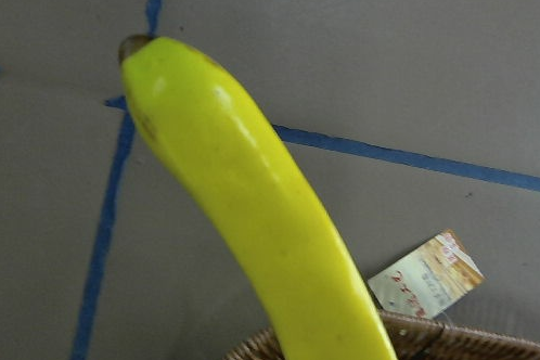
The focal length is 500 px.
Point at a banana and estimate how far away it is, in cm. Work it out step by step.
Pixel: (193, 113)
Opposite edges: (234, 253), (320, 204)
Span in pixels = sqrt((320 - 234)**2 + (253 - 204)**2) = 99 px
Real span ~ 2.2 cm
Distance = focal length * real span / span in pixels = 500 * 2.2 / 99 = 11.1 cm
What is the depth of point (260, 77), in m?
0.338
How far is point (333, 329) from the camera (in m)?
0.104
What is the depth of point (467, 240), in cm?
35.9
